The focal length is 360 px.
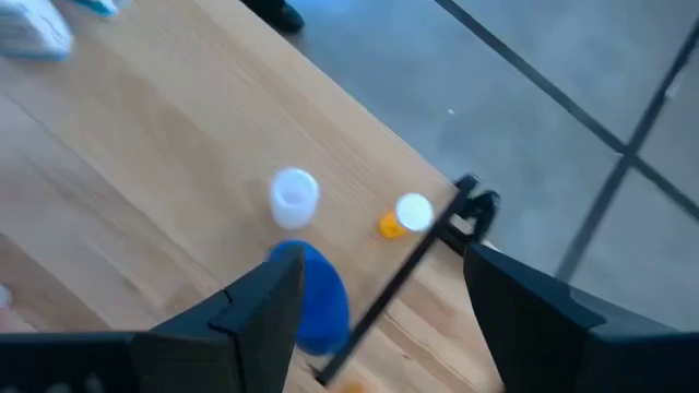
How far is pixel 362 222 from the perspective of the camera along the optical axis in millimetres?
304

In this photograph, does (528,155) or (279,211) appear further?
(528,155)

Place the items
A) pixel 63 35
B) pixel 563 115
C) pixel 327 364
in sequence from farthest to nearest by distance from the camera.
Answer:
1. pixel 563 115
2. pixel 63 35
3. pixel 327 364

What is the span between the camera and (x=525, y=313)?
0.075 m

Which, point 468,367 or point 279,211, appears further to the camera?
point 468,367

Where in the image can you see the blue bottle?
[311, 295]

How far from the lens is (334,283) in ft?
0.646

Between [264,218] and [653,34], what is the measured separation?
2.526m

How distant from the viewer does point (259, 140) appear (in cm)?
30.3

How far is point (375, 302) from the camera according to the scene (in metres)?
0.280

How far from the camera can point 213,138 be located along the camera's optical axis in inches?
11.61

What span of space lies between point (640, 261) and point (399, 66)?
53.38 inches

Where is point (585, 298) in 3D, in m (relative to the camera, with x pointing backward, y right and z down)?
(-0.070, 0.046, 0.020)

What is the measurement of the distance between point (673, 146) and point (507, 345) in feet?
7.522

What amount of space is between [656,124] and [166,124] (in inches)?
88.50

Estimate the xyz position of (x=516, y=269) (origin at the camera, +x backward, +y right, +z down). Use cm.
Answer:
(-8.6, 3.8, 1.7)

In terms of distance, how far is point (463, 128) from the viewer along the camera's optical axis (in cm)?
150.3

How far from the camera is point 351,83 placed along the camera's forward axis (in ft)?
4.708
